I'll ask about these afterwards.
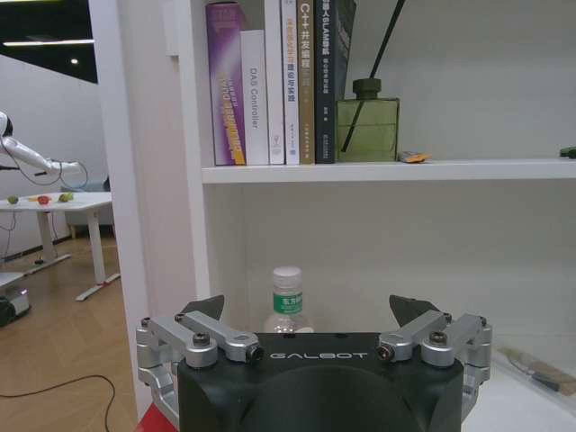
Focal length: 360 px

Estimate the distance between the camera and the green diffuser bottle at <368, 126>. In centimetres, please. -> 51
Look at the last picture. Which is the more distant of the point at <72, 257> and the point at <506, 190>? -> point at <72, 257>
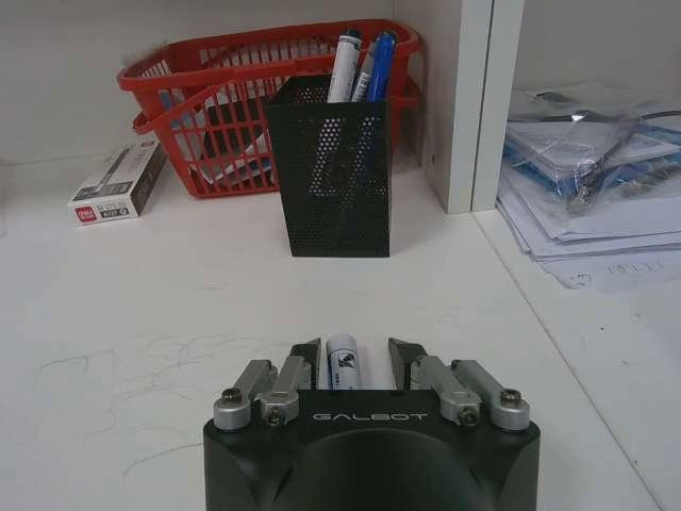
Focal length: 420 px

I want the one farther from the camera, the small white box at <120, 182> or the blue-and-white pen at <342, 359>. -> small white box
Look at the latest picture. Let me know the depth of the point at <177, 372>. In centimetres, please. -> 23
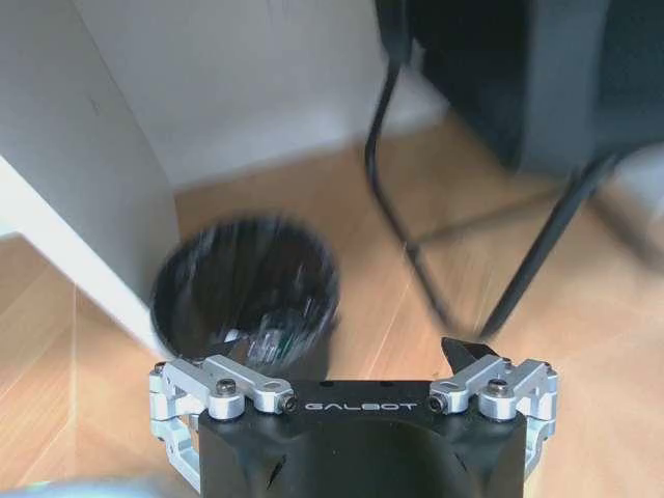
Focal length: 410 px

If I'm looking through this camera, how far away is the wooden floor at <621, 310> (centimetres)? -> 76
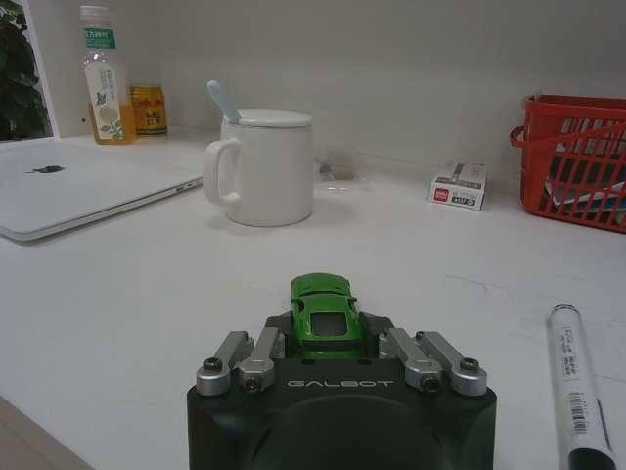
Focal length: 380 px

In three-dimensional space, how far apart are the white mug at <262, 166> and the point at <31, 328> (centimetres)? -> 20
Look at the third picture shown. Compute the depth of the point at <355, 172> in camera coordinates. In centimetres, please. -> 102
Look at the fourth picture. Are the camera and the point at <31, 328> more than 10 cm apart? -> yes
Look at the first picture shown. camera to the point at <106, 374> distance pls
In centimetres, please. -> 183
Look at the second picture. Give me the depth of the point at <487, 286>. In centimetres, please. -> 26
